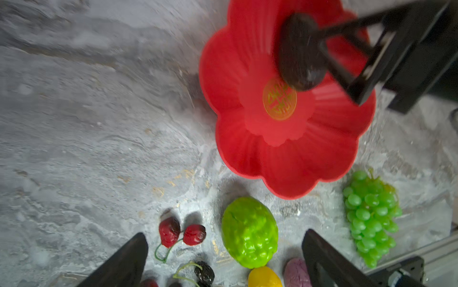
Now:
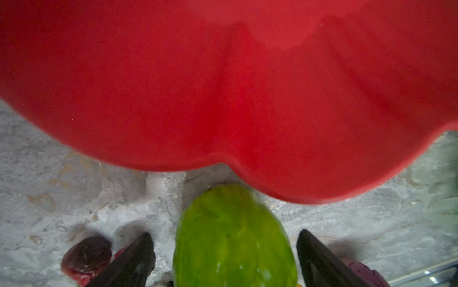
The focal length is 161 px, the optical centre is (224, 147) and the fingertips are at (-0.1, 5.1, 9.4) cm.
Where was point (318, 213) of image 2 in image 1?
[283, 224]
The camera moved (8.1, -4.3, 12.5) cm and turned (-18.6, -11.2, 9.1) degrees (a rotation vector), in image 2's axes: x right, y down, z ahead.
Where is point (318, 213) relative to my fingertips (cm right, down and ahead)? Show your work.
Match in image 1: (283, 224)
Lens distortion: small, but non-square pixels can throw off triangulation
Estimated depth ≈ 14.2 cm
Right of the camera ≈ 8.3 cm
Down from the camera ≈ 5.4 cm
Offset = (right, down, depth) − fingertips = (8.3, 5.4, 14.2) − (-0.1, 5.1, 9.4) = (8.4, 0.3, 4.8) cm
Would closing now pinch that exact spot? no
